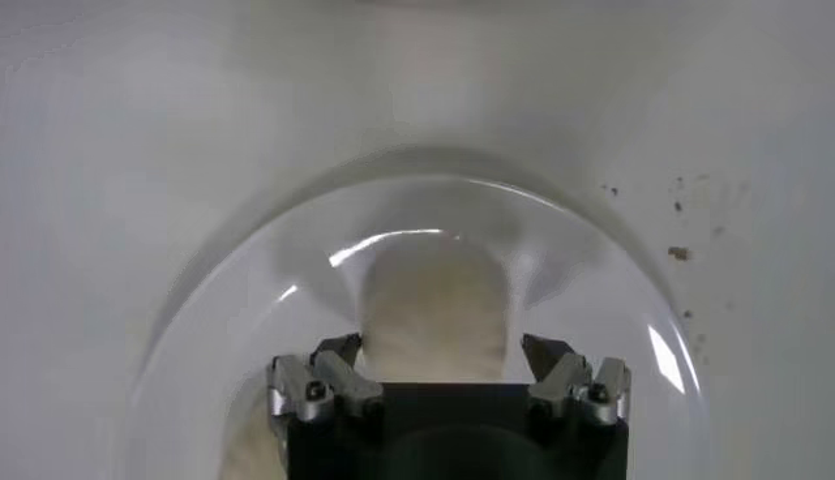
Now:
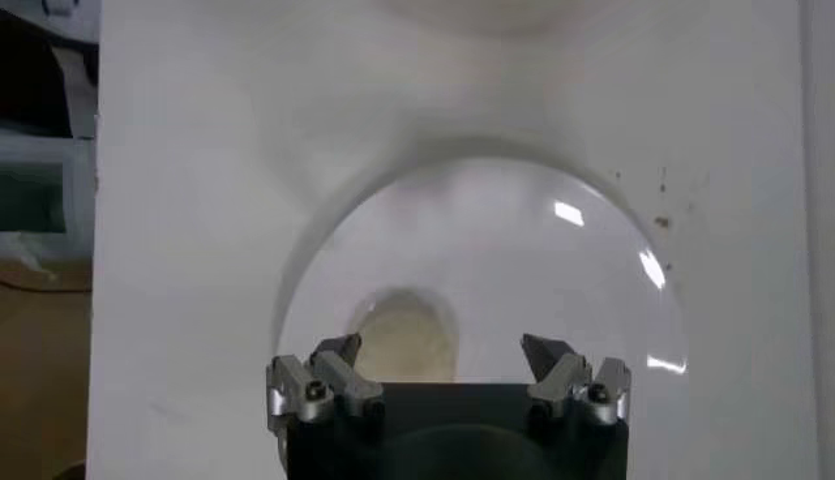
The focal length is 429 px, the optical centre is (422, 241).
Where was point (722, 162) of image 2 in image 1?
[761, 170]
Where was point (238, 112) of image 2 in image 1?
[95, 125]
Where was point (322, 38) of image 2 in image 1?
[209, 23]
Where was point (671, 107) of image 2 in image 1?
[688, 98]
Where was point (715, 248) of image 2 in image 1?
[754, 287]
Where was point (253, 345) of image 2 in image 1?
[116, 433]
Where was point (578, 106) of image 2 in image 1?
[559, 101]
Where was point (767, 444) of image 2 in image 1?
out of view
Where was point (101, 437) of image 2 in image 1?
out of view
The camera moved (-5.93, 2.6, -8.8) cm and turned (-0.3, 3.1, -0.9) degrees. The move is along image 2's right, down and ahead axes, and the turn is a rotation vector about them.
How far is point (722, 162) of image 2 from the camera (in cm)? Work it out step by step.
Same point in image 1: (761, 170)
Lens distortion: small
Without the rotation = (761, 170) rotated by (0.3, -3.1, 0.9) degrees = (726, 176)
Disparity in y = 176 - 162 = 14 px
Pixels from centre = 176 - 241 = -65 px
Depth = (focal length × move down - pixels from centre × move ahead) / disparity = (429 × 2.6 - (-65) × (-8.8)) / 14 = (1115.4 - 572) / 14 = 543.4 / 14 = 38.8 cm
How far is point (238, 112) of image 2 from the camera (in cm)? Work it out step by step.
Same point in image 1: (95, 125)
Lens distortion: small
Without the rotation = (95, 125) rotated by (0.3, -3.1, 0.9) degrees = (58, 112)
Disparity in x = 58 - 238 = -180 px
Pixels from centre = 58 - 422 = -364 px
Depth = (focal length × move right - pixels from centre × move ahead) / disparity = (429 × (-5.93) - (-364) × (-8.8)) / (-180) = (-2543.97 - 3203.2) / (-180) = -5747.17 / (-180) = 31.9 cm
